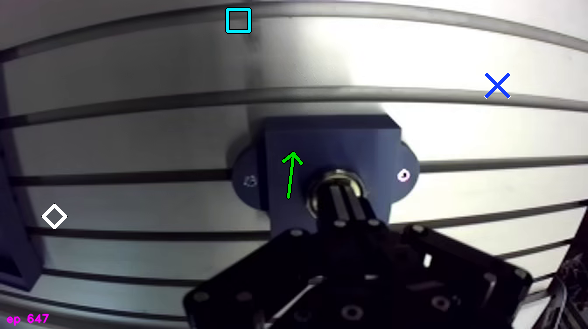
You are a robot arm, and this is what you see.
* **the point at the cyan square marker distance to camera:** 16.9 centimeters
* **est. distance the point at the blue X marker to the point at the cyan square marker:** 17.0 centimeters
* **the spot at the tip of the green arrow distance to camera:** 17.9 centimeters
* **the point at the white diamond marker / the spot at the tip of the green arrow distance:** 20.3 centimeters
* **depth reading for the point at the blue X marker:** 18.6 centimeters
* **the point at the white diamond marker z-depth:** 22.7 centimeters
